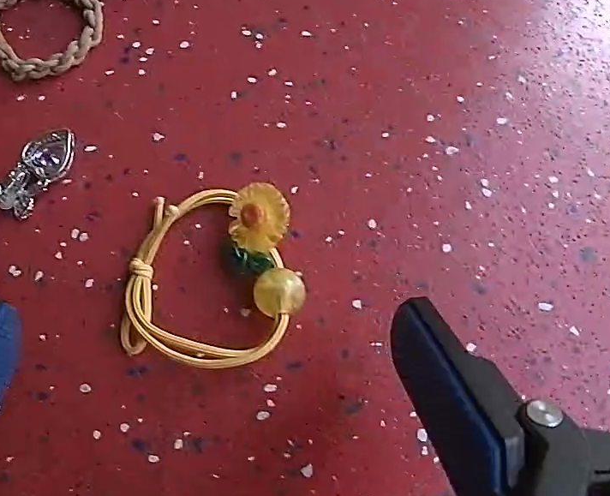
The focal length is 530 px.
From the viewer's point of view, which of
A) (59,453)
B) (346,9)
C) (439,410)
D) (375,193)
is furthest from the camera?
(346,9)

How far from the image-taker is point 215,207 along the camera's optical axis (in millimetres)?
154

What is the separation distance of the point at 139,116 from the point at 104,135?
0.043ft

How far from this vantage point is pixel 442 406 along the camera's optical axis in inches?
3.73

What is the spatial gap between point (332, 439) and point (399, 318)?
4.1cm

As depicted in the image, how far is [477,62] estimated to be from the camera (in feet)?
0.573

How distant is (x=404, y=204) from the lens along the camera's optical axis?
0.156 metres

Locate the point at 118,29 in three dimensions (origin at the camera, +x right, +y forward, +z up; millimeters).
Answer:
(-69, 178, 82)

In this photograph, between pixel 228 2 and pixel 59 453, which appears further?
pixel 228 2

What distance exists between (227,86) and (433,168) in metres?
0.073

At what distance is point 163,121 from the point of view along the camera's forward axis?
164 mm

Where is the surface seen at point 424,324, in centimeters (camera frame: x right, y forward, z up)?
(2.5, 10.6, -1.6)

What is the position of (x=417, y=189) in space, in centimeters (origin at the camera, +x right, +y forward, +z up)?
(3.5, 15.8, 1.7)

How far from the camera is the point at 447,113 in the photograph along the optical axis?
16.7 centimetres

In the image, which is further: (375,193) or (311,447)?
(375,193)

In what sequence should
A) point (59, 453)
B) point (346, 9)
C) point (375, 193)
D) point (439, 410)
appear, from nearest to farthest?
point (439, 410) < point (59, 453) < point (375, 193) < point (346, 9)

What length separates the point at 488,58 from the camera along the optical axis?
0.175m

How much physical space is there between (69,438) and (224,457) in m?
0.043

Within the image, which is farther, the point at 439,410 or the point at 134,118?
the point at 134,118

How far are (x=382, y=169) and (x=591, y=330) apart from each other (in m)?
0.084

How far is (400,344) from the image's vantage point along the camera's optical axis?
0.381 feet

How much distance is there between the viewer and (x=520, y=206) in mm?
157

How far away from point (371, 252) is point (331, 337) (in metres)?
0.027
